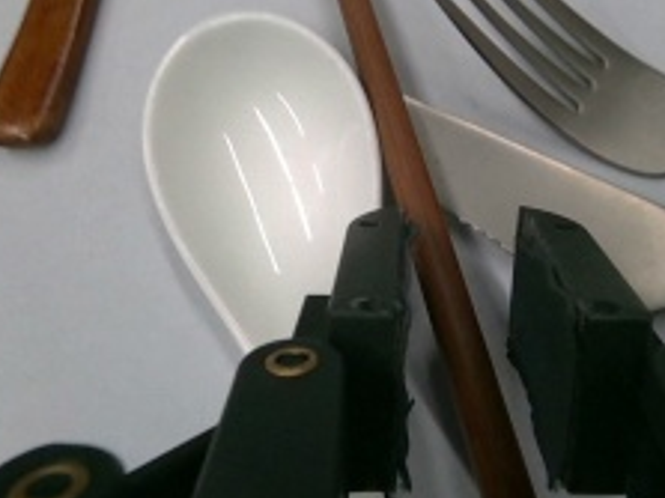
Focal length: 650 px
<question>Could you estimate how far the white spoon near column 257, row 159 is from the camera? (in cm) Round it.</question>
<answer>Close to 12 cm.</answer>
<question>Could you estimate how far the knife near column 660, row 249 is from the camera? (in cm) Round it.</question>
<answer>Close to 11 cm.</answer>
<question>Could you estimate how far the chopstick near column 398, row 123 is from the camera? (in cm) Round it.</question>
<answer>Close to 11 cm.</answer>
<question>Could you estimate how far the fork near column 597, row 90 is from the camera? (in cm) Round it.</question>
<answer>Close to 12 cm.</answer>
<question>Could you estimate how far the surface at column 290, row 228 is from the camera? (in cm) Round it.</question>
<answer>Close to 11 cm.</answer>
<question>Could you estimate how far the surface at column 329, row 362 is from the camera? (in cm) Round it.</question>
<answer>Close to 7 cm.</answer>
